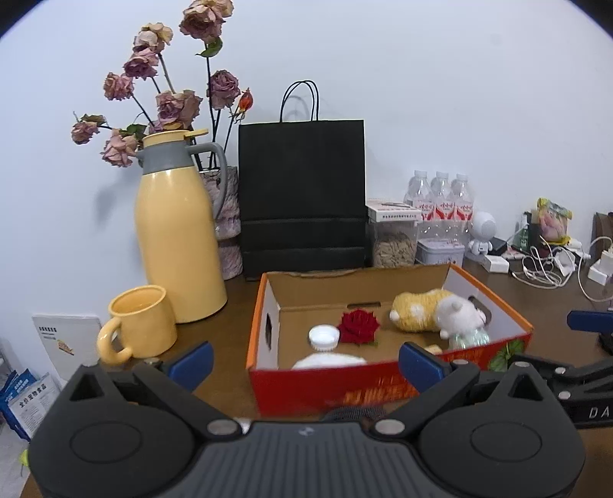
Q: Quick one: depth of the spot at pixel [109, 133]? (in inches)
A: 21.5 in.
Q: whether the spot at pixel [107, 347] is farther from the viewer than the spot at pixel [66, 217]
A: No.
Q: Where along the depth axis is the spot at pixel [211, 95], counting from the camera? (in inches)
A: 15.6 in.
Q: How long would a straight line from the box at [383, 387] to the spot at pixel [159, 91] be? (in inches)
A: 27.2 in.
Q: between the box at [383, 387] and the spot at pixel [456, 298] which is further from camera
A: The spot at pixel [456, 298].
